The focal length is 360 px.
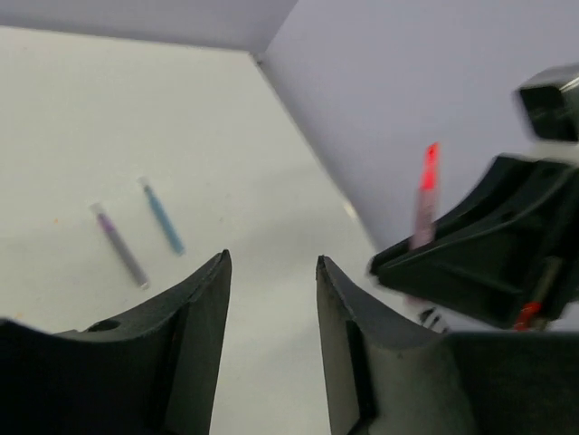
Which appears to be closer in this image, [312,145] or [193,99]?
[193,99]

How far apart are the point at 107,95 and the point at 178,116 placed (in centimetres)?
11.0

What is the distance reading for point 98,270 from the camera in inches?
15.79

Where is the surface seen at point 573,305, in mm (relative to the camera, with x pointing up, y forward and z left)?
(-145, 591, -481)

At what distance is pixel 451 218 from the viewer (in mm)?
225

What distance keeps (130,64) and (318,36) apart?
399 millimetres

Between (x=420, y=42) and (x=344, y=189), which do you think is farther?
(x=344, y=189)

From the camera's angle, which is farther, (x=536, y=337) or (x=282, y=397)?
(x=282, y=397)

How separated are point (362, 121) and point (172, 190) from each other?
17.15 inches

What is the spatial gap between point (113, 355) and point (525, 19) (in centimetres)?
70.0

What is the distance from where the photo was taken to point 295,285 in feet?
1.847

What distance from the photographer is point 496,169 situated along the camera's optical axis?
0.756ft

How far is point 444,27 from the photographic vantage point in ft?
1.987

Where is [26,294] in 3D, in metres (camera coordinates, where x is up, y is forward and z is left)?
(-0.075, 0.351, 0.262)

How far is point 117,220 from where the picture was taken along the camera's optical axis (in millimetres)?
442

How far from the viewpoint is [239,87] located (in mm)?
727

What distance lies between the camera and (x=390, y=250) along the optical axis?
22.5 centimetres

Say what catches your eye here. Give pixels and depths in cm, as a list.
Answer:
- blue pen [161,216]: 47.6 cm
